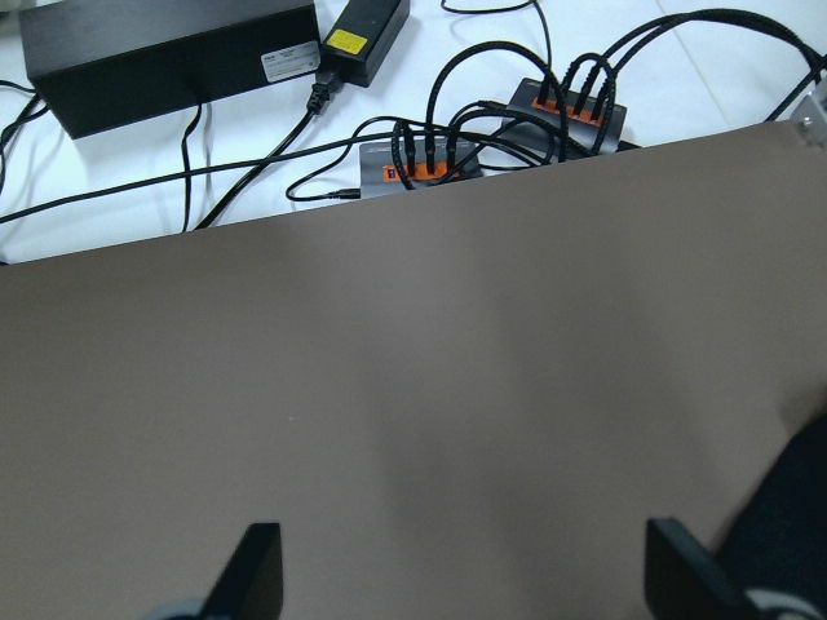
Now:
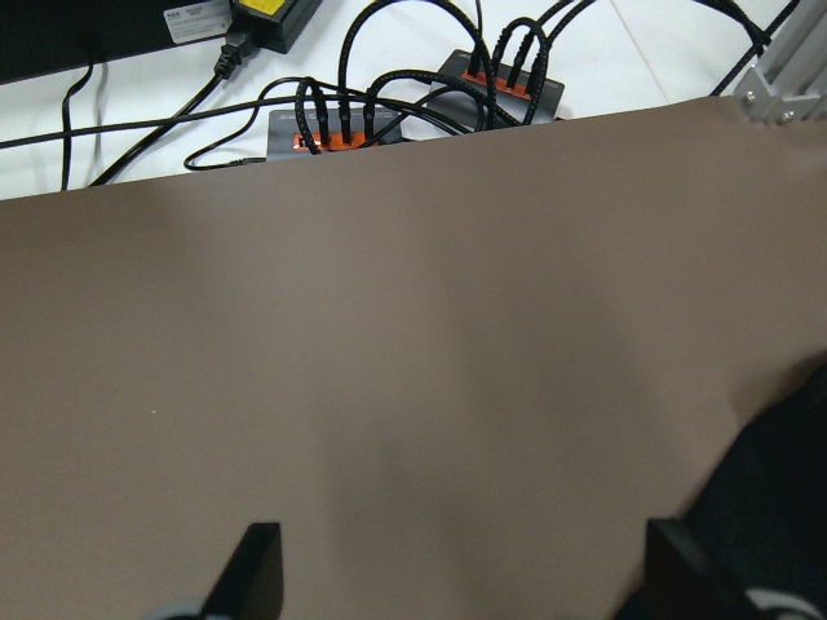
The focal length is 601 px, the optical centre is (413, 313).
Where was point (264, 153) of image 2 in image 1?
[358, 183]
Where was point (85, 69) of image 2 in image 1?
[195, 109]
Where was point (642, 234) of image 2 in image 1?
[703, 257]
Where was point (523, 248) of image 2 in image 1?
[595, 272]
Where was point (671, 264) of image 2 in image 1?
[730, 284]
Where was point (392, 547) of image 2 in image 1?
[492, 532]
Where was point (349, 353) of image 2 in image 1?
[448, 369]
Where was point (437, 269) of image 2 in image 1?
[519, 293]
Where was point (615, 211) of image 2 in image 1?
[678, 235]
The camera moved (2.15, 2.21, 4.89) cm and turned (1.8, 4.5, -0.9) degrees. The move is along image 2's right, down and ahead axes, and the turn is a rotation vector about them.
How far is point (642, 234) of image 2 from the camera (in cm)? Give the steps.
Same point in image 1: (703, 257)
Lens distortion: small
Corrected for the turn = (703, 257) rotated by (-1.8, -4.5, 0.9) degrees = (647, 282)
Shift in y = 282 − 234 = 48 px
Pixels from centre = 282 − 313 = -31 px
Depth = (focal length × move down − pixels from centre × move ahead) / shift = (601 × 2.21 − (-31) × 4.89) / 48 = (1328.21 − (-151.59)) / 48 = 1479.8 / 48 = 30.8 cm
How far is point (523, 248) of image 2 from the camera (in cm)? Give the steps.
Same point in image 1: (595, 272)
Lens distortion: small
Corrected for the turn = (595, 272) rotated by (-1.8, -4.5, 0.9) degrees = (545, 294)
Shift in y = 294 − 248 = 46 px
Pixels from centre = 294 − 313 = -19 px
Depth = (focal length × move down − pixels from centre × move ahead) / shift = (601 × 2.21 − (-19) × 4.89) / 46 = (1328.21 − (-92.91)) / 46 = 1421.12 / 46 = 30.9 cm
